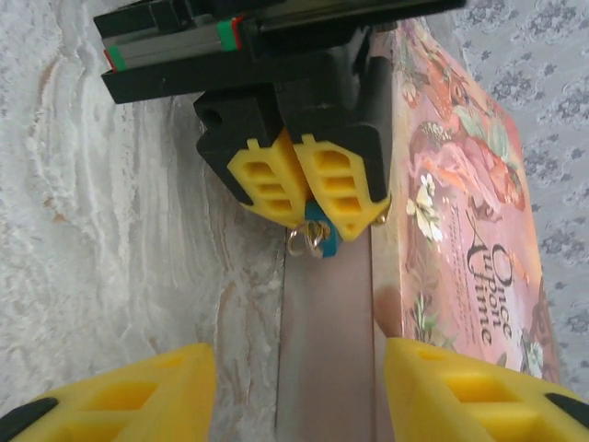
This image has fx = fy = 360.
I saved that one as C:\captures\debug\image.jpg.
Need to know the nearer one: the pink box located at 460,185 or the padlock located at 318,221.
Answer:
padlock
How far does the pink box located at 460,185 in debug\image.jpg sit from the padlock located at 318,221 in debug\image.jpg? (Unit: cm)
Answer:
11.2
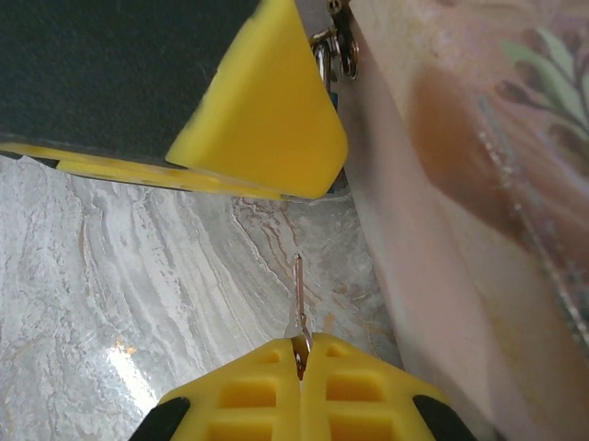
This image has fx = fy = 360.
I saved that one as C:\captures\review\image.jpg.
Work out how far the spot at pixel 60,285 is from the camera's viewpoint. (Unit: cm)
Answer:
17.3
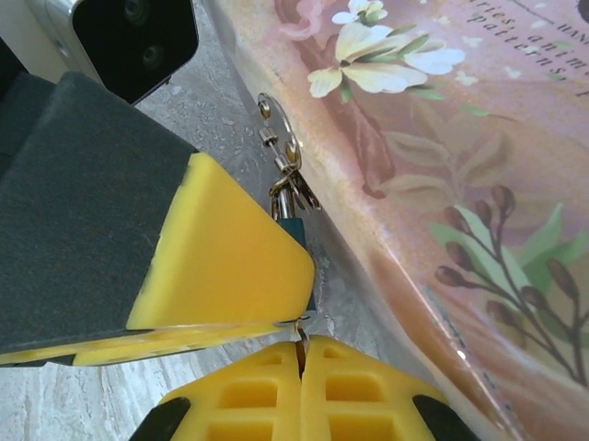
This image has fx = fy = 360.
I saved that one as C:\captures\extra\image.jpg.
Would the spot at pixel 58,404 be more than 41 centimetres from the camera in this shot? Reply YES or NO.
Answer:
NO.
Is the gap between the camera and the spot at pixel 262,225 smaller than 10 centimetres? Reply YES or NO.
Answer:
YES.
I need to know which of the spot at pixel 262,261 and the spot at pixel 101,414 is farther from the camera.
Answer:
spot at pixel 101,414
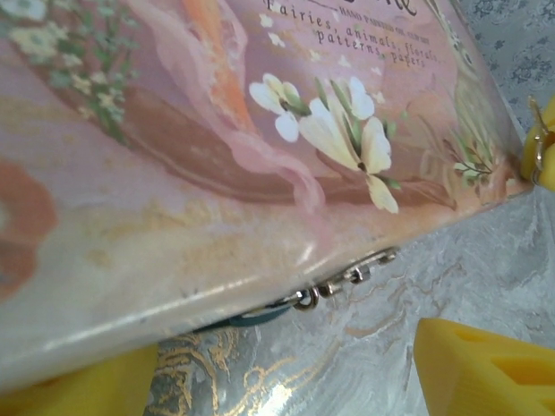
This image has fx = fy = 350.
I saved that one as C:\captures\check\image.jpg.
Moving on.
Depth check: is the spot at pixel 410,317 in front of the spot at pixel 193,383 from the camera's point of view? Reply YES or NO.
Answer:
NO.
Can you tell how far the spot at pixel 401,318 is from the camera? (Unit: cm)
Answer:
19.8
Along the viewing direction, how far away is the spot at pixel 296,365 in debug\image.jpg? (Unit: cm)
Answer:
19.5
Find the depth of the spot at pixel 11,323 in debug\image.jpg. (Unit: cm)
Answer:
13.3
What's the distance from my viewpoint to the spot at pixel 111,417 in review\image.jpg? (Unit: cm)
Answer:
14.4
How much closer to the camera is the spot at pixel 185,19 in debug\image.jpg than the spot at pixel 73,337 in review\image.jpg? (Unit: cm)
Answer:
7.3
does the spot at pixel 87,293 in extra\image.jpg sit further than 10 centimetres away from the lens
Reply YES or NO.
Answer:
NO.
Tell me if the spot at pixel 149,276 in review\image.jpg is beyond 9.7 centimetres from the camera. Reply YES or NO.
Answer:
YES.
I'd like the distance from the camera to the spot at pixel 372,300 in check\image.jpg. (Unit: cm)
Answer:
18.7
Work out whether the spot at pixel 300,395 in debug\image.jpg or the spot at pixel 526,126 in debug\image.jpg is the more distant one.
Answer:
spot at pixel 526,126 in debug\image.jpg
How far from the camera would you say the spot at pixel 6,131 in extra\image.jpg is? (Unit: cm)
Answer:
6.4
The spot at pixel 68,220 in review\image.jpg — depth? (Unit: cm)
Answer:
18.7
